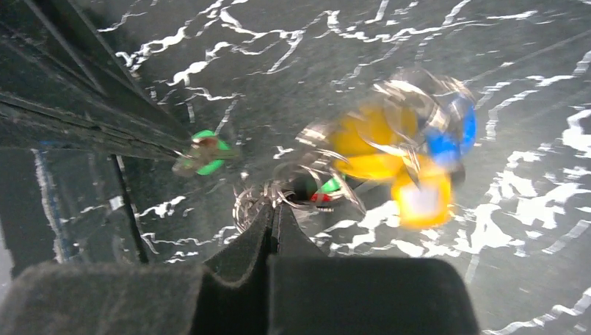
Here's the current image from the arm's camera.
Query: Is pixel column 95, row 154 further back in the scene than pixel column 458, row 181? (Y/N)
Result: Y.
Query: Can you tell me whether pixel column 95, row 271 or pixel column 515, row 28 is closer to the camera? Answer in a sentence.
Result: In this photo, of pixel column 95, row 271 and pixel column 515, row 28, the one closer to the camera is pixel column 95, row 271.
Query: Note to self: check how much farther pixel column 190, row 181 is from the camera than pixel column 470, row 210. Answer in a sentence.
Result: The depth of pixel column 190, row 181 exceeds that of pixel column 470, row 210 by 4 cm.
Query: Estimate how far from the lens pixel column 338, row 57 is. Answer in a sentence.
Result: Seen from the camera, pixel column 338, row 57 lies at a depth of 24 cm.
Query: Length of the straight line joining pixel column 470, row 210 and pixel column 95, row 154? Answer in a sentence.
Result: The distance separating pixel column 470, row 210 and pixel column 95, row 154 is roughly 30 cm.
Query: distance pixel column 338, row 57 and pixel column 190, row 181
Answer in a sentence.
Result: The distance of pixel column 338, row 57 from pixel column 190, row 181 is about 15 cm.
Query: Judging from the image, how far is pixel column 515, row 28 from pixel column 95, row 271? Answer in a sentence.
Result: The estimated distance from pixel column 95, row 271 to pixel column 515, row 28 is 28 cm.
